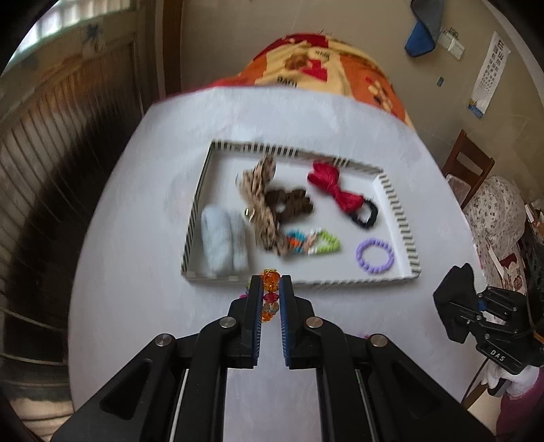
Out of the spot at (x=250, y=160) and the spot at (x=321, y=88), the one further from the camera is the spot at (x=321, y=88).
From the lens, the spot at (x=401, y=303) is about 0.26 m away.
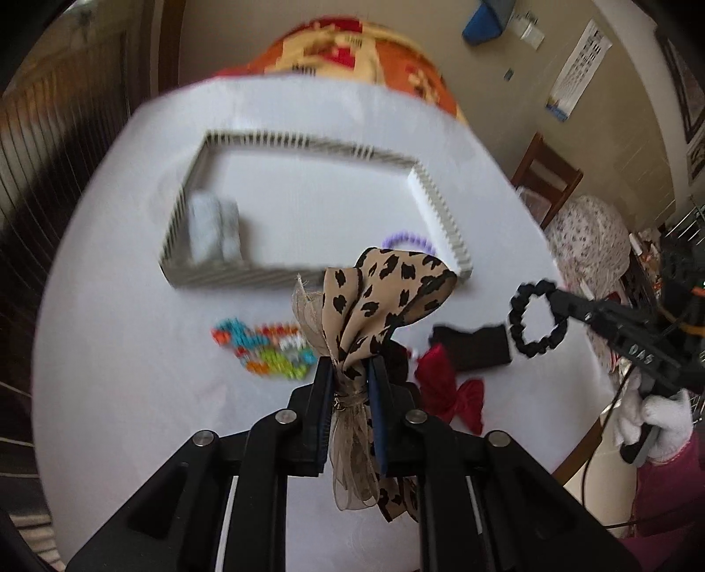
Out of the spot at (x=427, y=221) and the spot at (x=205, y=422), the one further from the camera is the spot at (x=427, y=221).
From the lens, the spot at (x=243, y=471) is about 0.05 m away.
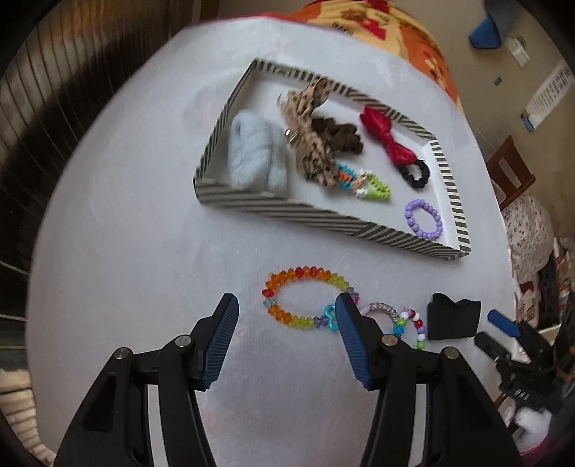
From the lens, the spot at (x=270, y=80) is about 0.26 m away.
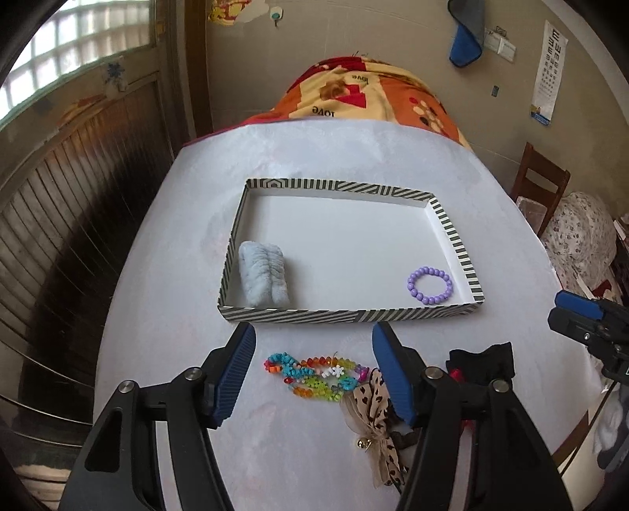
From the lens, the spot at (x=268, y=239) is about 0.33 m away.
